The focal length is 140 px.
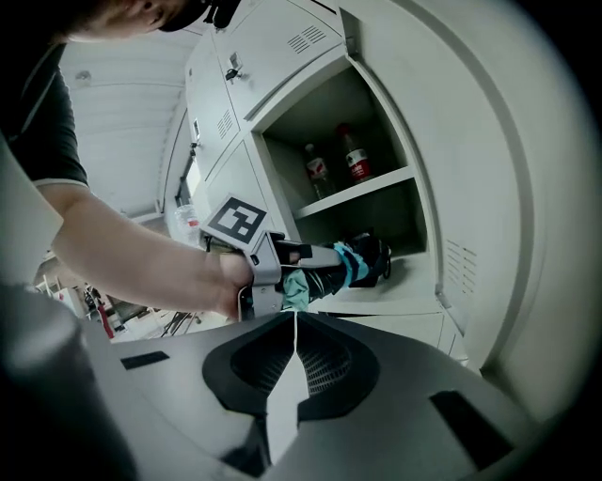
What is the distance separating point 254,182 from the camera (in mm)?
302

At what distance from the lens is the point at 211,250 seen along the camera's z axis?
6.35 inches

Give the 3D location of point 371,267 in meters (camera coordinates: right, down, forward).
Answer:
(0.127, 0.045, 0.235)

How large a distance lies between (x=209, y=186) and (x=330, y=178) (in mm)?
417

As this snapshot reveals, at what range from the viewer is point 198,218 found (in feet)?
4.425

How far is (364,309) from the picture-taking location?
24.4 centimetres

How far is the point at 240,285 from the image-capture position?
14.3 cm

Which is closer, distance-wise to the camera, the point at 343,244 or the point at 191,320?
the point at 343,244

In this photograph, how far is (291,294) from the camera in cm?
16.6

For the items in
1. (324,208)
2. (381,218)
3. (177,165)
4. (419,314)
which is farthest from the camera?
(177,165)

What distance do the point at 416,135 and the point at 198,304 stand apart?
0.323m

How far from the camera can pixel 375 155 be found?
0.410 m

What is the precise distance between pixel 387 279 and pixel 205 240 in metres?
0.346

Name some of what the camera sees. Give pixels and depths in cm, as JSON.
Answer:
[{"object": "shelf", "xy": [358, 193], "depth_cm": 23.9}, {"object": "umbrella", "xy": [352, 263], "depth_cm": 21.5}]

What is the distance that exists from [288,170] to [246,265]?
331 mm

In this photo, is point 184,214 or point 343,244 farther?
point 184,214

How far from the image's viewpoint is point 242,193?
0.338m

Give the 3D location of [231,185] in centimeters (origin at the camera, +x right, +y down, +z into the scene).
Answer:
(-18.5, -15.5, 35.3)
